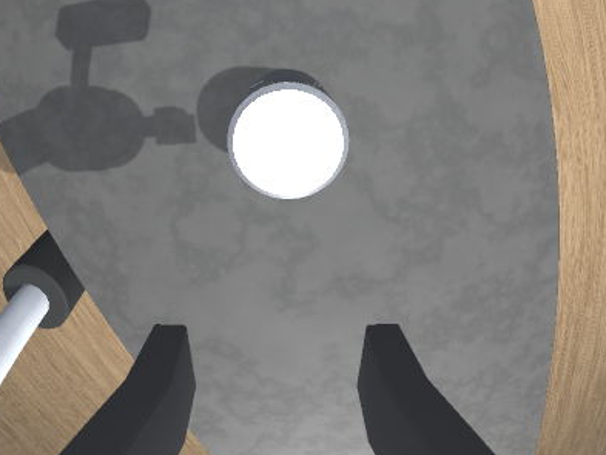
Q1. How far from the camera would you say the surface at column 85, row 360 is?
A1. 170.3 centimeters

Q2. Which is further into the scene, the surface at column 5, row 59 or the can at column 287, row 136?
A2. the surface at column 5, row 59

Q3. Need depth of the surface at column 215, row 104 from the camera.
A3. 34.0 centimeters

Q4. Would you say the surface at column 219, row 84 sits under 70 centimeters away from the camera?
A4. yes

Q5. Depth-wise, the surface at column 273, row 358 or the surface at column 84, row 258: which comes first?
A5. the surface at column 84, row 258

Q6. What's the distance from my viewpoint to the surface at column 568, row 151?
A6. 135.0 centimeters

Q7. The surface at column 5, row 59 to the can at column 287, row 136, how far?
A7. 29.3 centimeters

